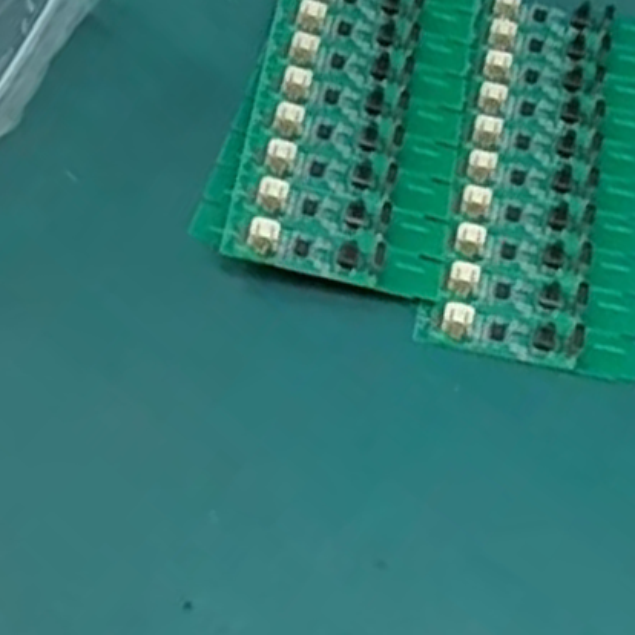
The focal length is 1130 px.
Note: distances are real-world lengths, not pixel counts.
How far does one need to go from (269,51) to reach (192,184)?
0.170ft

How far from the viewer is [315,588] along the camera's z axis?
28.7 centimetres

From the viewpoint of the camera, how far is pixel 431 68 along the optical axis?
1.193 ft

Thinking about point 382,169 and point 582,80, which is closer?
point 382,169

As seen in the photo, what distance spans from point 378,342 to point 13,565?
0.12m

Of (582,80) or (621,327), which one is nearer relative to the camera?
(621,327)

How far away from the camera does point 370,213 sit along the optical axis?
1.073ft

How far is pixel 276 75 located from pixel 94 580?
161 mm

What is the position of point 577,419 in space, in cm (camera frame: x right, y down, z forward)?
(7.1, 2.8, 31.4)

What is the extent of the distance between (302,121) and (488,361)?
0.297ft

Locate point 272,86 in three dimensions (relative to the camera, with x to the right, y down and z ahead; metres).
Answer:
(-0.014, -0.070, 0.346)

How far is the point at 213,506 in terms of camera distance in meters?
0.29

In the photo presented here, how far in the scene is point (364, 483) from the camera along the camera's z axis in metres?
0.30

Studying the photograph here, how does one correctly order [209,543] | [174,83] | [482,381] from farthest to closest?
[174,83] → [482,381] → [209,543]

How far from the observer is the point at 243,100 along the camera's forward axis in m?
0.35

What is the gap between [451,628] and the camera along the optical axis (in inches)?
11.20

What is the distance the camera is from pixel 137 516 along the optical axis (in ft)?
0.95

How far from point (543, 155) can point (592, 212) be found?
28 mm

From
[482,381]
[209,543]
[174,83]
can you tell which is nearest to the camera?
[209,543]

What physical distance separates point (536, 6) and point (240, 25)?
0.10 m

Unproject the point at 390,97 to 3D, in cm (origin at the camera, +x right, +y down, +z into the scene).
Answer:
(2.2, -6.7, 34.8)

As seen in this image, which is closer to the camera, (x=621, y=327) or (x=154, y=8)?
(x=621, y=327)

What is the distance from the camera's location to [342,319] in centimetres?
32.6
